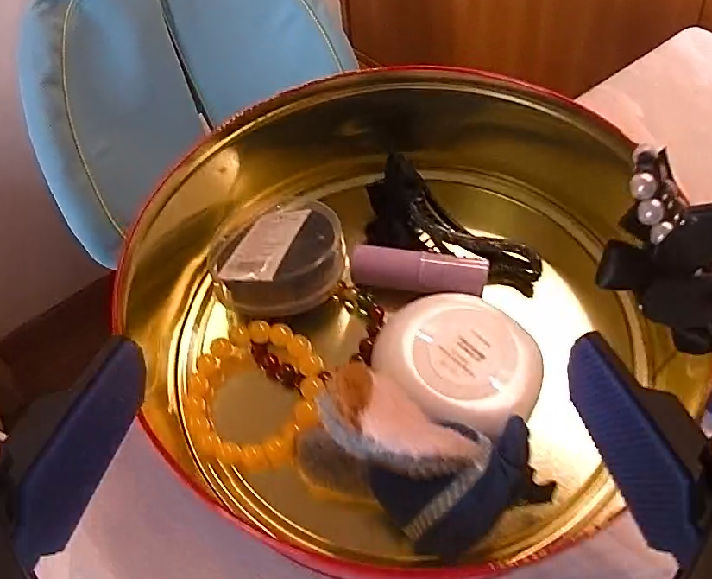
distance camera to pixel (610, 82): 41 centimetres.
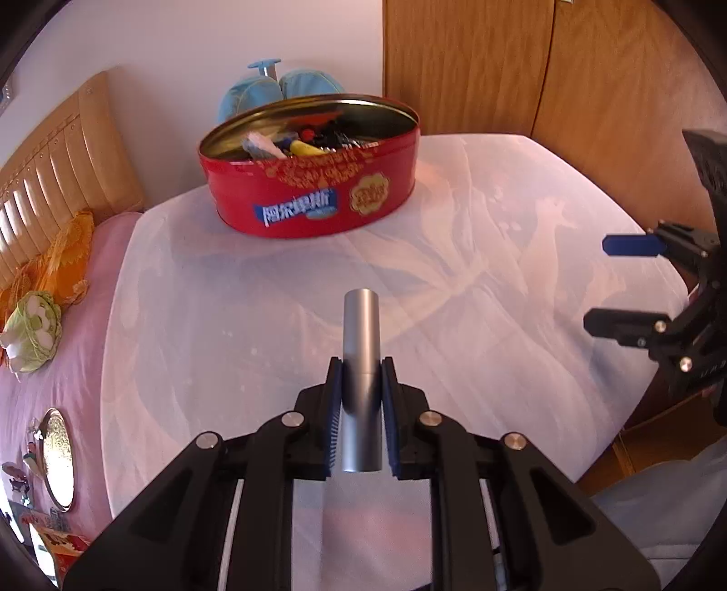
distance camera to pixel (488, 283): 23 centimetres.
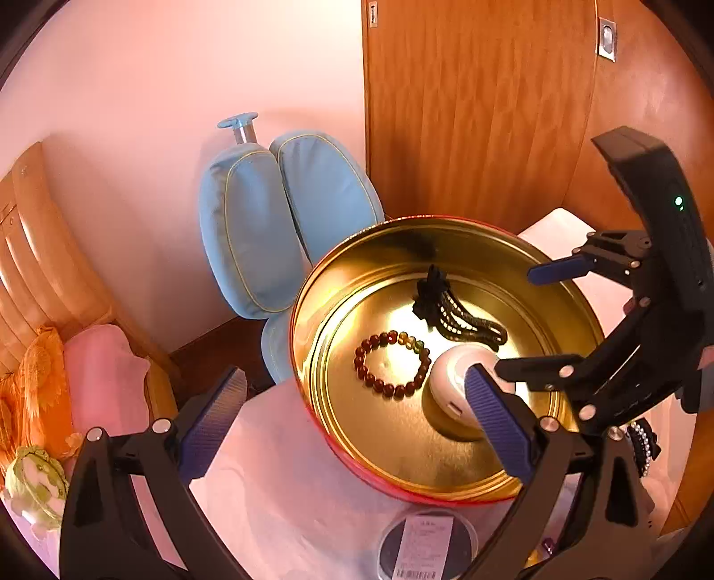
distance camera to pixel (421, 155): 78 centimetres.
